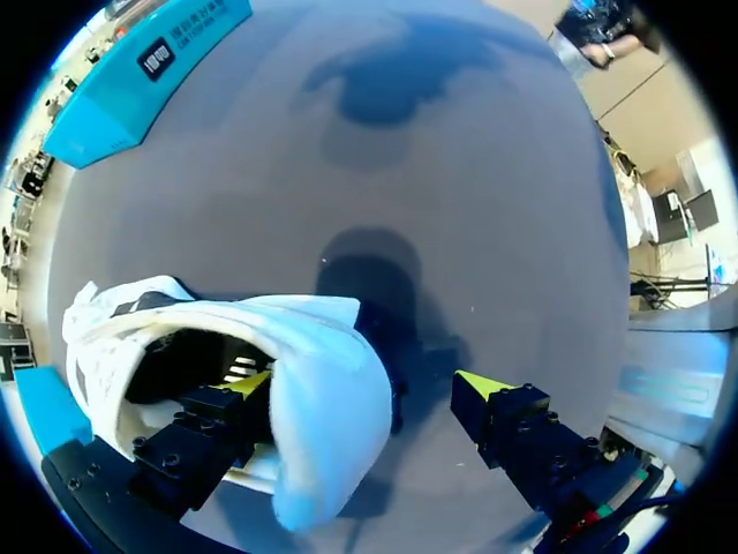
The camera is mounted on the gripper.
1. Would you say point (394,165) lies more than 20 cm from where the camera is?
No
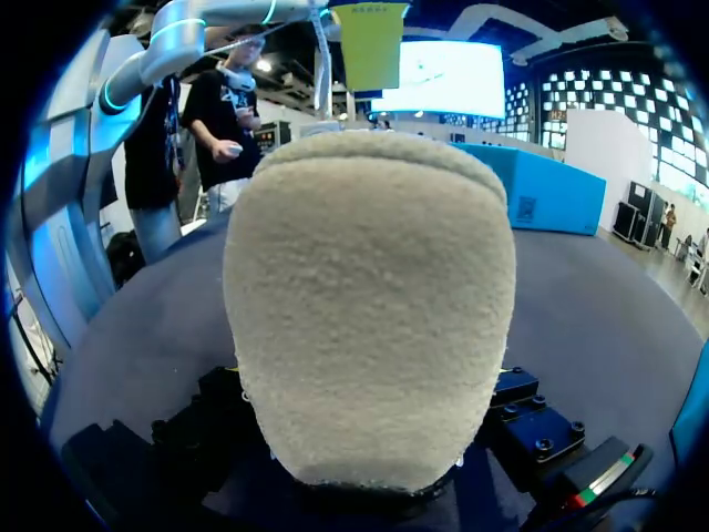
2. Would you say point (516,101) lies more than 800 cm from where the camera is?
No
